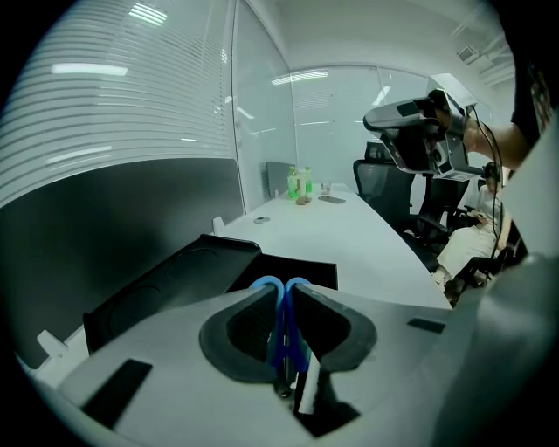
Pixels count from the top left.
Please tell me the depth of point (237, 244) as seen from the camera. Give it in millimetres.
212 millimetres
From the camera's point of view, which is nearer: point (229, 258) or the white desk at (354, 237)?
Point (229, 258)
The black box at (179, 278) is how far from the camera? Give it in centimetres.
14.1 centimetres
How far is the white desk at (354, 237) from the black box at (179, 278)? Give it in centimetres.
40.1 centimetres
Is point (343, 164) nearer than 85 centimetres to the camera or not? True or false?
False
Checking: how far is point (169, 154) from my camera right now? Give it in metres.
0.264 metres
